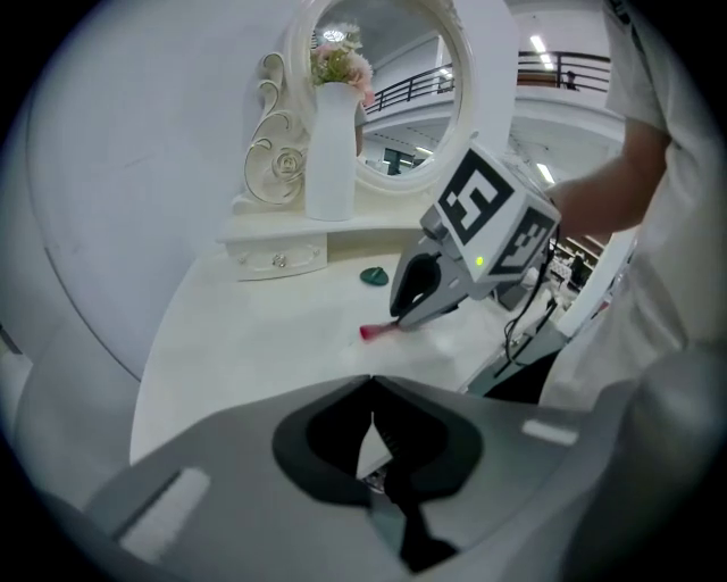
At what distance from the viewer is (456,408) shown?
6.2 cm

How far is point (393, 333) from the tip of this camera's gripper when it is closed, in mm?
120

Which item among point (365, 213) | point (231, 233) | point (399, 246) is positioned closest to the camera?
point (231, 233)

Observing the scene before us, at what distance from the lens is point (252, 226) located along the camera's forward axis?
240mm

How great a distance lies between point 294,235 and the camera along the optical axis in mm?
250

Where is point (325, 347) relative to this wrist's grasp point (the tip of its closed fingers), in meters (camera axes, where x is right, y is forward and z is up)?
(-0.058, 0.086, -0.014)

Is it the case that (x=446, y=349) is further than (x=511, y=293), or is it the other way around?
(x=511, y=293)

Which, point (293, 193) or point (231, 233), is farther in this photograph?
point (293, 193)

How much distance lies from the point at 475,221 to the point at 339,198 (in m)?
0.25

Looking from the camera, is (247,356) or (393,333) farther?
(393,333)

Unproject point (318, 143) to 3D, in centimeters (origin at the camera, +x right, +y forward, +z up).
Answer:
(-7.9, 22.0, 23.9)

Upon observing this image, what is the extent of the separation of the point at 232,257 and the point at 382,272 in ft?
0.86

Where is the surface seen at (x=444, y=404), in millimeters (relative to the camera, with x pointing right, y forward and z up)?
(36, 66, -52)

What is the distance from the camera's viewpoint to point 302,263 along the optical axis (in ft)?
0.94

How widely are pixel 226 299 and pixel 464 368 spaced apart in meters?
0.36

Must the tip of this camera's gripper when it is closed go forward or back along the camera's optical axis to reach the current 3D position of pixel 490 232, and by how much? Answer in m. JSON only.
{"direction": "back", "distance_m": 0.029}

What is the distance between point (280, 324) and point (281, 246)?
0.12m

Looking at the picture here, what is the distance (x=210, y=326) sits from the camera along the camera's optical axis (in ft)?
0.59

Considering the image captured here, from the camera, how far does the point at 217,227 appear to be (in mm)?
277

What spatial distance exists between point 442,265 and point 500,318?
0.22 m

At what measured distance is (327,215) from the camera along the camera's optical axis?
11.19 inches

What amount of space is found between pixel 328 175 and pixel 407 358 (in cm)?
30.2

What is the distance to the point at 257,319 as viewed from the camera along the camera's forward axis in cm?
20.8

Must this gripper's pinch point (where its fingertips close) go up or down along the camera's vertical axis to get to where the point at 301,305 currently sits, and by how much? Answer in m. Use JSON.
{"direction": "up", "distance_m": 0.033}

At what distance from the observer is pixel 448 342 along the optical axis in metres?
0.22

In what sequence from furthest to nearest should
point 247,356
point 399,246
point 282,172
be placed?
point 399,246, point 282,172, point 247,356

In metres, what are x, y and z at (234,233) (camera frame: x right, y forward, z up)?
(-0.200, 0.212, 0.087)
